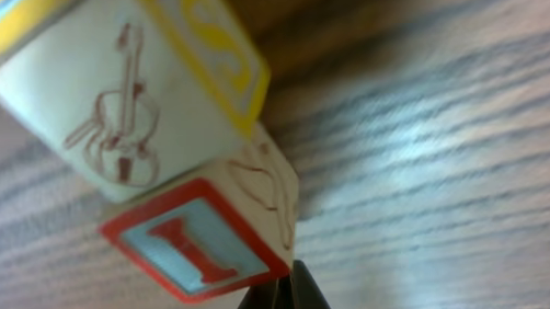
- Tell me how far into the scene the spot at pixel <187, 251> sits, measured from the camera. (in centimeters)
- 7.2 centimetres.
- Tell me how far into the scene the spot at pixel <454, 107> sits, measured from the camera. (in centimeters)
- 8.2 centimetres.
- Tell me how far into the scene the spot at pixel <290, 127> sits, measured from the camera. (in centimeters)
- 8.9 centimetres.
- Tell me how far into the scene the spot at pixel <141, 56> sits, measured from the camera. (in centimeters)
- 5.0 centimetres.
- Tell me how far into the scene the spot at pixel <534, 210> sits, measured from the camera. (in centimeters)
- 9.6 centimetres.
